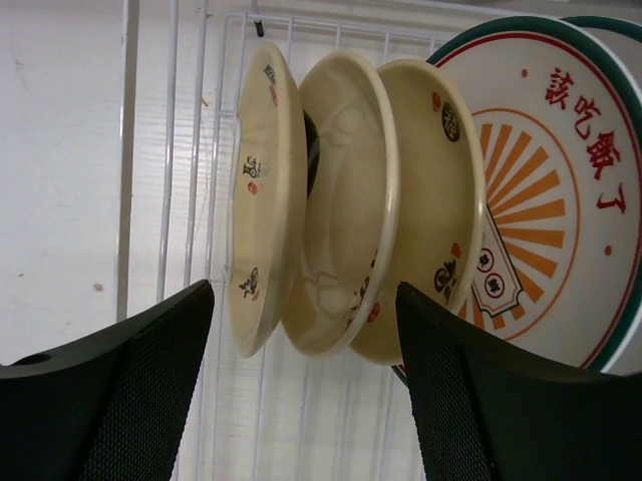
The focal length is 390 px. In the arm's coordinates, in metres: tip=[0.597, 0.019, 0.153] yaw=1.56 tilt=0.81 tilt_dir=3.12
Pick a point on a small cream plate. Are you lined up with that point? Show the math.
Small cream plate: pixel (351, 195)
Going straight down, the gripper lands at: (308, 268)
Gap right in the picture ≈ 0.021 m
Gap up in the picture ≈ 0.038 m
Picture right, in the arm's axes = (cos(yaw), sin(yaw)) = (cos(1.56), sin(1.56)) = (0.011, 1.000)
Picture up, in the arm's axes = (-sin(yaw), cos(yaw)) = (-1.000, 0.011)
Move = gap right × picture right + gap up × picture up = 0.021 × (0.011, 1.000) + 0.038 × (-1.000, 0.011) = (-0.038, 0.021) m
Goal = tip + move = (0.597, 0.019) + (-0.038, 0.021) = (0.559, 0.040) m
Distance to move = √((-0.038)² + 0.021²) = 0.043 m
Lined up (within 0.02 m)? 0.043 ≥ 0.02, so no
